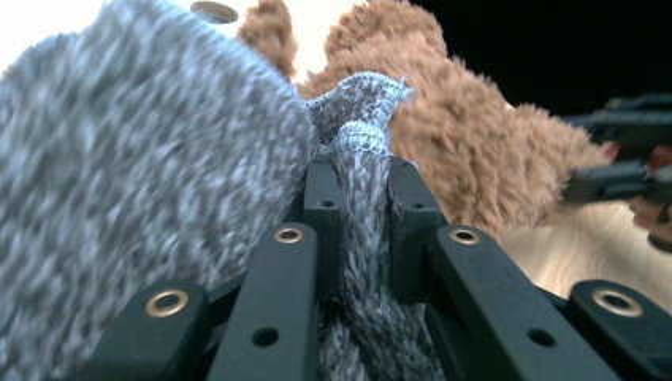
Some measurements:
[INFO] depth reading for the point at x=156, y=132 (cm): 9.5
[INFO] the point at x=225, y=273 observed depth (cm): 9.6
[INFO] Euclidean the knit located at x=360, y=207–the point at x=251, y=78 (cm): 5.5
[INFO] the knit located at x=360, y=207 camera depth (cm): 9.3
